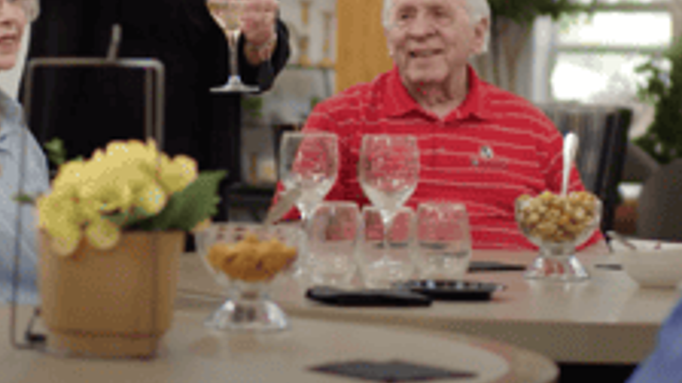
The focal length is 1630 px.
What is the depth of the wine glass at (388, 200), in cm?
245.9
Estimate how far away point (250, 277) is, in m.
1.83
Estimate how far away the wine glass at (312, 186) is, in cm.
239.6
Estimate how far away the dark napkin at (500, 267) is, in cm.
261.3
